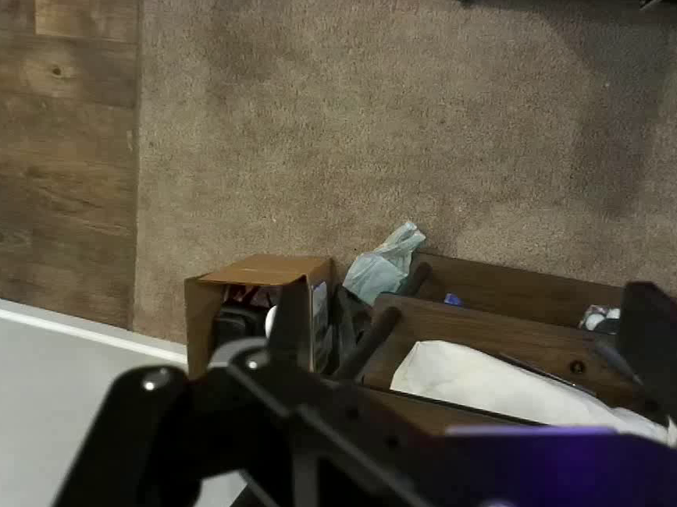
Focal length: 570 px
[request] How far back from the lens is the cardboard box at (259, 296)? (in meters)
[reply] About 1.208 m
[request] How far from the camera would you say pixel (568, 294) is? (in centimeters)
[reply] About 120.6 cm
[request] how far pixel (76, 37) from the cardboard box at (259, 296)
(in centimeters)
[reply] About 78.7 cm
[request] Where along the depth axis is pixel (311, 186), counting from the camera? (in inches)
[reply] About 51.5 in
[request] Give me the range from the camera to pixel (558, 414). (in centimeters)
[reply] About 74.2 cm
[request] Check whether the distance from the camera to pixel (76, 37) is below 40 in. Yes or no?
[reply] No
